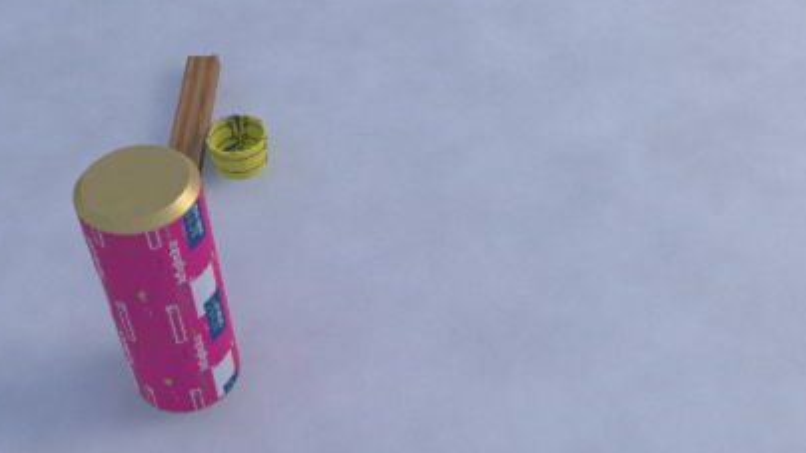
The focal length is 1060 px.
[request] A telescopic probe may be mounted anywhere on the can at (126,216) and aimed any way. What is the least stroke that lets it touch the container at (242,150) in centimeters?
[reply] 11.7 cm.
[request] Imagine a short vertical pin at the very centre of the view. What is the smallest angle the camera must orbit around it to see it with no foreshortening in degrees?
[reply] 45 degrees.
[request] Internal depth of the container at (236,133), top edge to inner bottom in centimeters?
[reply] 2.0 cm.
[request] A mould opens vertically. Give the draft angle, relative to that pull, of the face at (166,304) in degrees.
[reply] 0 degrees.
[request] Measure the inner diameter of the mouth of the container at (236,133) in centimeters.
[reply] 3.3 cm.
